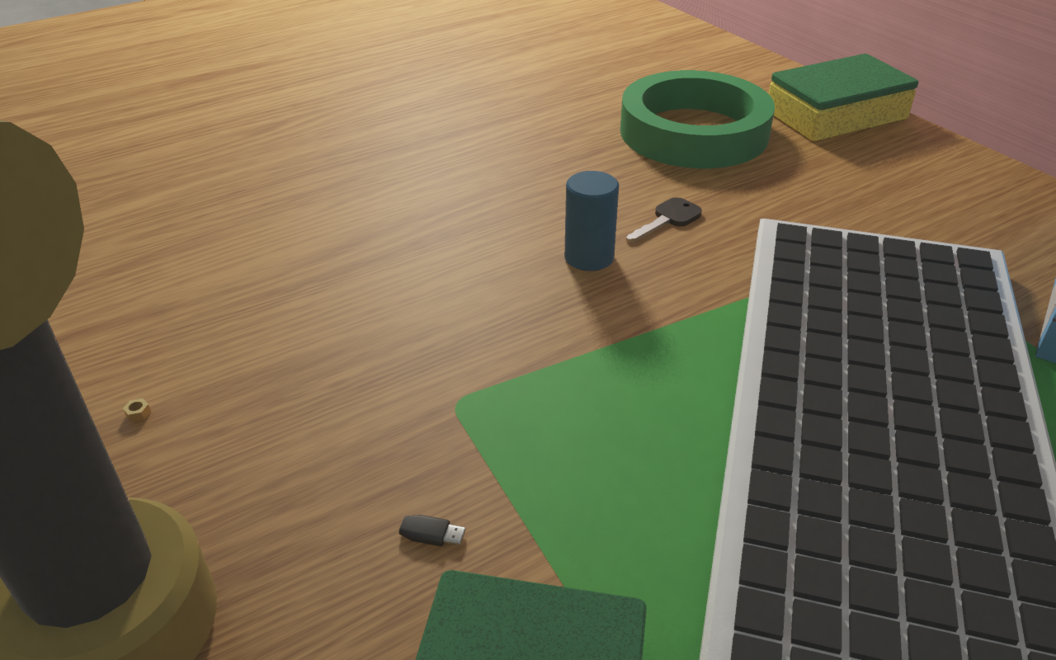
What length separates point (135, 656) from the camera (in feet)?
0.918

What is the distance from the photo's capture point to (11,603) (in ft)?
0.940

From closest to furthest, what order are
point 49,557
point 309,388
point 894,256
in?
1. point 49,557
2. point 309,388
3. point 894,256

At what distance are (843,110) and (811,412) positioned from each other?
299 mm

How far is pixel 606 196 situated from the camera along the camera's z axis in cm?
46.0

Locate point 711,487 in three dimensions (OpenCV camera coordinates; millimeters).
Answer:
(77, 66, 368)

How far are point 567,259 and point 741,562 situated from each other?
21.9cm

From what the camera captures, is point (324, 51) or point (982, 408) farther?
point (324, 51)

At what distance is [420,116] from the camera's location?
0.640m

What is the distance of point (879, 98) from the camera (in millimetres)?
606

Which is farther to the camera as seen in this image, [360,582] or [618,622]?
[360,582]

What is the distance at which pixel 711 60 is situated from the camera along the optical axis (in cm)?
71.6

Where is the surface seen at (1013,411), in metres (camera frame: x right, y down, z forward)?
(0.208, 0.035, 0.378)

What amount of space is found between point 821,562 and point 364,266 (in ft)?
0.952

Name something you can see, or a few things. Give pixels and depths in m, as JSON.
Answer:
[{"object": "plug", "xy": [431, 530], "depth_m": 0.345}, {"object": "key", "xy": [670, 214], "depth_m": 0.527}]

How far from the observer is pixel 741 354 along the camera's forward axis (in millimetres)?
428

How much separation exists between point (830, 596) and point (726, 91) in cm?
41.7

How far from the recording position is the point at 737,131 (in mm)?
566
